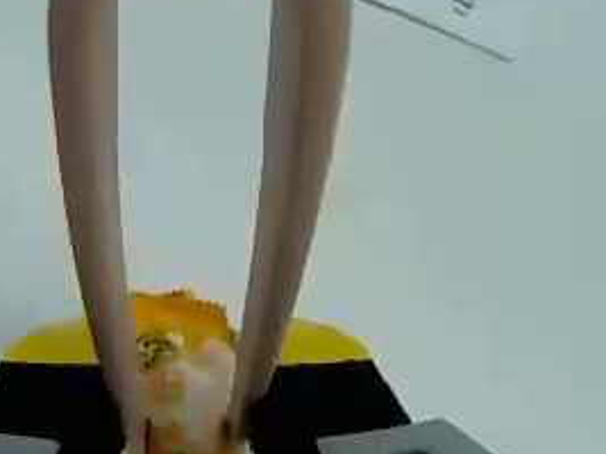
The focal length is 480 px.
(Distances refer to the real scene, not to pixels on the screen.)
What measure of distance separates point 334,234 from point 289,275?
0.382ft

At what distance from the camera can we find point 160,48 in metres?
0.21

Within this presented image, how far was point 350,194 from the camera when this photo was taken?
0.631 ft

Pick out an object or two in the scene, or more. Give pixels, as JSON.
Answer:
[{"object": "yellow-orange wrapped snack", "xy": [180, 393]}]

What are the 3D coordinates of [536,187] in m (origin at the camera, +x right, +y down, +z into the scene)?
(0.109, -0.012, 0.206)

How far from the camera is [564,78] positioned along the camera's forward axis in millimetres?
240

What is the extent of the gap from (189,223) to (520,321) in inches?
5.39

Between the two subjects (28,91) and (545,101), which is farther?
(545,101)

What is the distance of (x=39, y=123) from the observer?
0.18 m

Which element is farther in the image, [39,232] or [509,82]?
[509,82]

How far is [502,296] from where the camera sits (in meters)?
0.18

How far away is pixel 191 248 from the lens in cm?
17.4

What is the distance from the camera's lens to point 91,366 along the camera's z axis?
8.3cm

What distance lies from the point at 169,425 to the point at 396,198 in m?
0.13

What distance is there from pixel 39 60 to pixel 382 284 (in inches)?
7.43

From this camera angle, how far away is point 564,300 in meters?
0.18

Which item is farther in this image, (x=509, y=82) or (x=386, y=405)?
(x=509, y=82)

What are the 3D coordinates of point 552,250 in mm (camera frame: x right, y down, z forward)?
(110, 17, 193)
